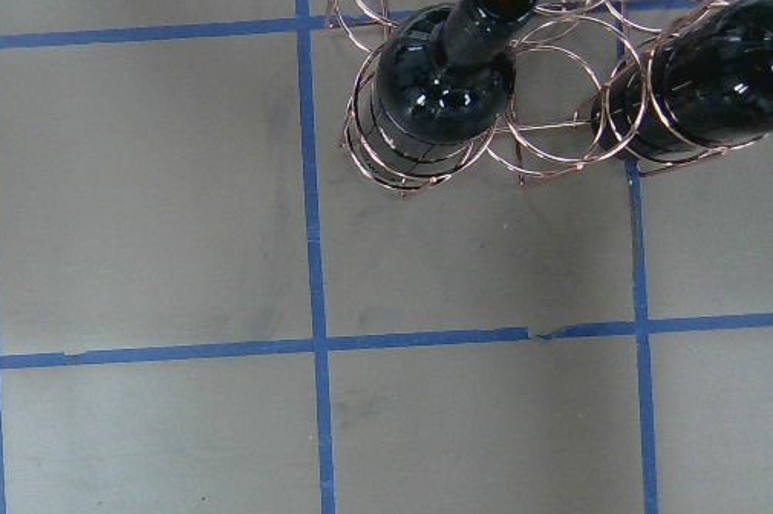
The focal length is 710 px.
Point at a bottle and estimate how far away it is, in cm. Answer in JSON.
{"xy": [444, 77], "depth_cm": 34.2}
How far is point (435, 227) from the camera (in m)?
0.521
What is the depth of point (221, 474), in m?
0.522
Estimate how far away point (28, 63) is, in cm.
52.4
